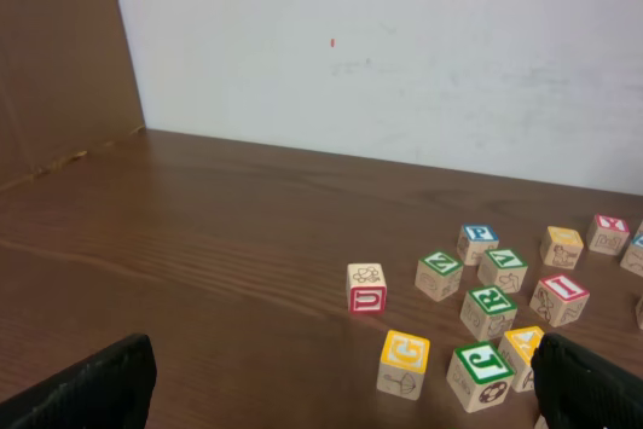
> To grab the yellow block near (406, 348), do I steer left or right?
right
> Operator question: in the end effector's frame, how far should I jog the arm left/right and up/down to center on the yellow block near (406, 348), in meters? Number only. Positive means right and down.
[0.045, 0.125]
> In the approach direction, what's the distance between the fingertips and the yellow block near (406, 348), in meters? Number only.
0.130
